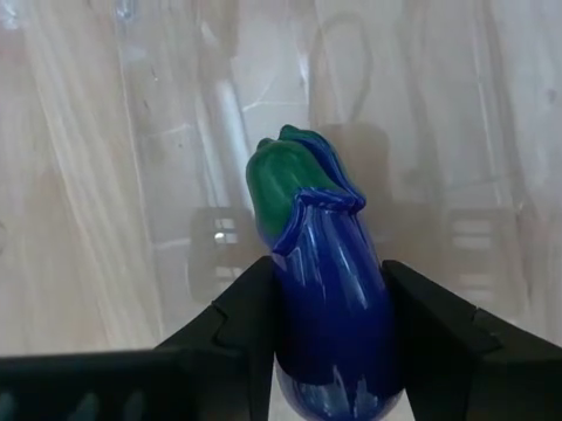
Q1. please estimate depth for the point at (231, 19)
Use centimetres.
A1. The point at (231, 19) sits about 11.6 cm away.

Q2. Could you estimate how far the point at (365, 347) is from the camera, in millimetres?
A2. It's roughly 84 mm from the lens.

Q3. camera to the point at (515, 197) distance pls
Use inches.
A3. 4.3 in.

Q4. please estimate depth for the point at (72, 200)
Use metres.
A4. The point at (72, 200) sits about 0.130 m away.

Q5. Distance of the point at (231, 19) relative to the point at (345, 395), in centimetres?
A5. Somewhere around 10.9 cm.

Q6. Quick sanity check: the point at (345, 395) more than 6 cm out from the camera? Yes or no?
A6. yes

